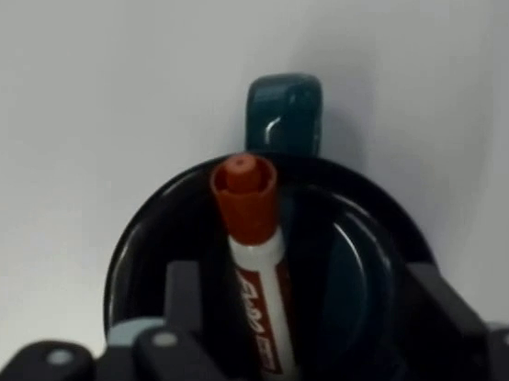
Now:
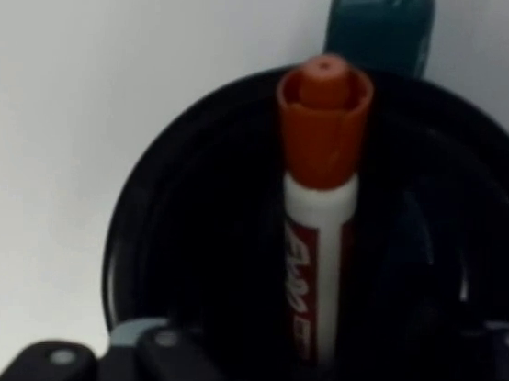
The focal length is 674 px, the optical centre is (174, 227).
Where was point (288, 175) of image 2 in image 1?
[230, 238]
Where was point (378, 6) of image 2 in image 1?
[280, 102]
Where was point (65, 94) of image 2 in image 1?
[55, 176]
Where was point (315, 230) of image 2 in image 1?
[257, 272]
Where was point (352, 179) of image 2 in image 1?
[276, 233]
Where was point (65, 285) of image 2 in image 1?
[76, 333]
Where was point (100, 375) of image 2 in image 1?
on the gripper
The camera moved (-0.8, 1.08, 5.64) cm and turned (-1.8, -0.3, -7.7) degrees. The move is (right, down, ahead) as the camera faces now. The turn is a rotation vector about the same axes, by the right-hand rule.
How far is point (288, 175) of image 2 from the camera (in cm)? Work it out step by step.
Match in image 1: (230, 238)
Lens distortion: small
Without the rotation = (230, 238) rotated by (1.8, 0.3, 7.7) degrees = (233, 225)
Shift in x = 233 − 288 = -55 px
Pixels from centre = 233 − 174 = 59 px
Depth = (focal length × move right − pixels from centre × move ahead) / shift = (674 × (-0.8) − 59 × 5.64) / (-55) = (-539.2 − 332.76) / (-55) = -871.96 / (-55) = 15.9 cm
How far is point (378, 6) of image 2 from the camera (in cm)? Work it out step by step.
Match in image 1: (280, 102)
Lens distortion: small
Without the rotation = (280, 102) rotated by (1.8, 0.3, 7.7) degrees = (302, 96)
Shift in y = 96 − 6 = 90 px
Pixels from centre = 96 − 227 = -131 px
Depth = (focal length × move down − pixels from centre × move ahead) / shift = (674 × 1.08 − (-131) × 5.64) / 90 = (727.92 − (-738.84)) / 90 = 1466.76 / 90 = 16.3 cm
